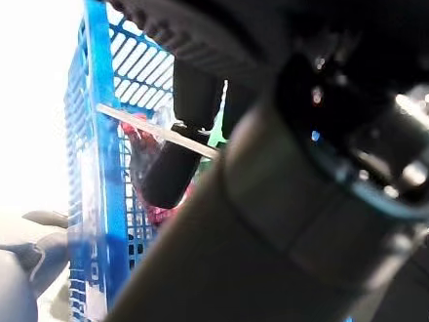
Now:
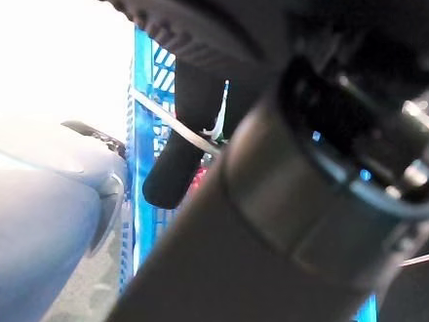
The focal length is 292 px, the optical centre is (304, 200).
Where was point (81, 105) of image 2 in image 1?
[63, 173]
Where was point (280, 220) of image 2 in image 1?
moved
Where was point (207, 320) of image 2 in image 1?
on the gripper
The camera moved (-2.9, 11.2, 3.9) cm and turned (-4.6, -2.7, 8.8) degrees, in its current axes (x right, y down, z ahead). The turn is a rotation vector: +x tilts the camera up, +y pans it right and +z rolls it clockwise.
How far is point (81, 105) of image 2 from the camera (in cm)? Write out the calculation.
Same point in image 1: (63, 173)
Lens distortion: small
Corrected for the turn = (63, 173) rotated by (4.6, 2.7, -8.8) degrees = (81, 186)
Shift in y = 186 - 105 = 81 px
Pixels from centre = 186 - 200 = -14 px
Depth = (focal length × move down - pixels from centre × move ahead) / shift = (292 × 11.2 - (-14) × 3.9) / 81 = (3270.4 - (-54.6)) / 81 = 3325 / 81 = 41.0 cm
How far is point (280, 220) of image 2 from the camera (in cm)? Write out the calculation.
Same point in image 1: it moved, so can't triangulate
Depth by eye ≈ 4.5 cm
